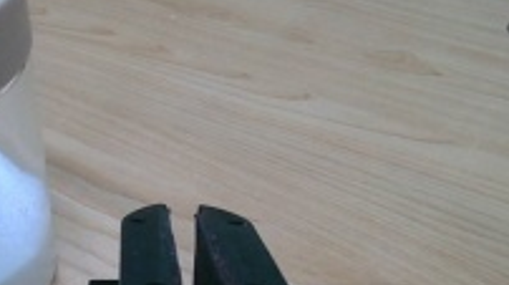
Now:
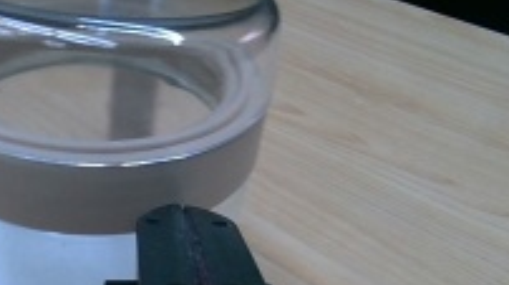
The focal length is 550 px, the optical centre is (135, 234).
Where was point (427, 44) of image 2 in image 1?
out of view
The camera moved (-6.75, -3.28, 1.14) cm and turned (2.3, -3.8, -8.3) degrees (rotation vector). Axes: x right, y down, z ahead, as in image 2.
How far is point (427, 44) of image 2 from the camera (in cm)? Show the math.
Match in image 1: out of view, so can't triangulate
Depth by eye ≈ 38.6 cm
